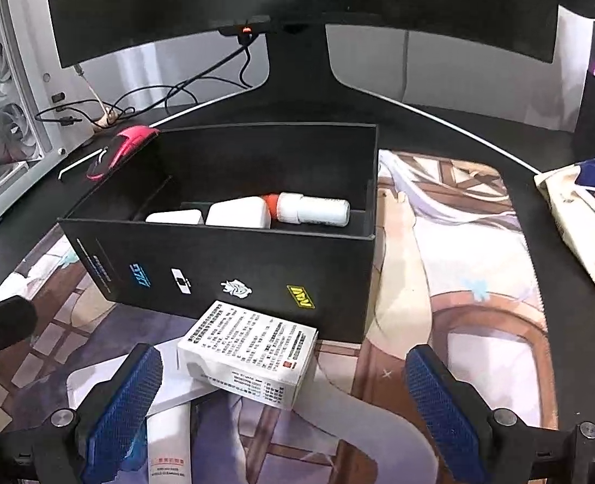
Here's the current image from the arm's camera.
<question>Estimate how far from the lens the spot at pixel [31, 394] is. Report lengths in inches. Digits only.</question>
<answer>5.8</answer>
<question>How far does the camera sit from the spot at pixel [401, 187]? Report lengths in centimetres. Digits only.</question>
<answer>27.8</answer>
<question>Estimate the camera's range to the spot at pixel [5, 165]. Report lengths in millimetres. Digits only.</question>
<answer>401</answer>
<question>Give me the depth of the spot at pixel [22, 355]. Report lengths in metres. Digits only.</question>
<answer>0.169</answer>
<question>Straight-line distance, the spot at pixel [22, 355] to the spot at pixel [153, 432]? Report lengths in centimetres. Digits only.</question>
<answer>14.2</answer>
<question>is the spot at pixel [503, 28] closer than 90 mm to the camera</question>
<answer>no</answer>
